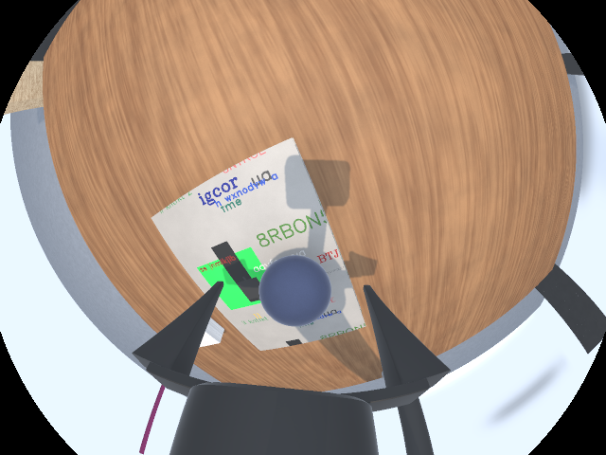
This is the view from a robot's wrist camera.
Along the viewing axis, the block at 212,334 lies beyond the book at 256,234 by 80 mm.
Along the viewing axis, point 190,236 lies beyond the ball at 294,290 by 43 mm.
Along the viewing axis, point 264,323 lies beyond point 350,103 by 81 mm.
